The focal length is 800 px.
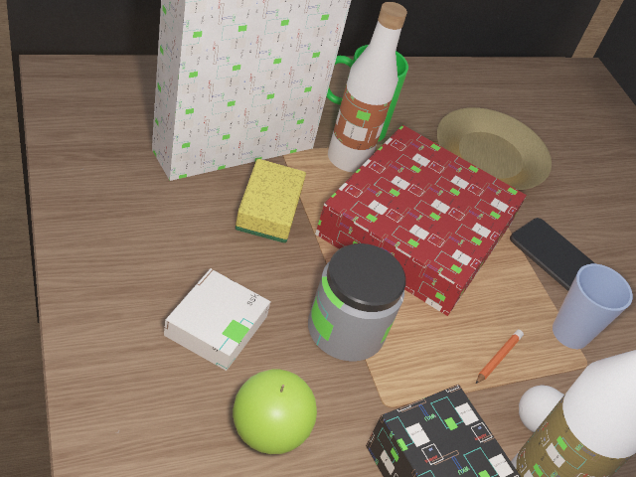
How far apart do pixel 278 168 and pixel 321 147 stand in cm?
11.6

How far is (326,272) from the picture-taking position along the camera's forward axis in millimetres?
824

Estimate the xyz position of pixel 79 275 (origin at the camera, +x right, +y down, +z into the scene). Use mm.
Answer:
(-255, 40, 871)

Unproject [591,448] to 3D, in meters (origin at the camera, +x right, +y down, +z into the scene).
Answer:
(0.231, 0.178, 0.668)

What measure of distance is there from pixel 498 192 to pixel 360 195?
0.187 meters

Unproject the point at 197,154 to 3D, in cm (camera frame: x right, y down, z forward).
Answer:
(-14.6, -10.1, 97.5)

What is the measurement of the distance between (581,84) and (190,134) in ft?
2.351

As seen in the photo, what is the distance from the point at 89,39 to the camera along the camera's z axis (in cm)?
119.6

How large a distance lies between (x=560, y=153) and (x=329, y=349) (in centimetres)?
54.7

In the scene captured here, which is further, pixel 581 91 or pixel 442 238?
pixel 581 91

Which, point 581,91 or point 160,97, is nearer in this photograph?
point 160,97

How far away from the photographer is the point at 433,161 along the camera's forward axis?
1.023 meters

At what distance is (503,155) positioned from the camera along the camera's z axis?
3.759ft

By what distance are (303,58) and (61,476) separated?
1.712 feet

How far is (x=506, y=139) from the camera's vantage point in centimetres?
117.2

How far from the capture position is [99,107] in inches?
41.42

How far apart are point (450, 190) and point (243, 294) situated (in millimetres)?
303

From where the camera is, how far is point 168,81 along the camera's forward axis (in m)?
0.902

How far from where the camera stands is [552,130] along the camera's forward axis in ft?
4.008

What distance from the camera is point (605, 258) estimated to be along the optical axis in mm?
1053
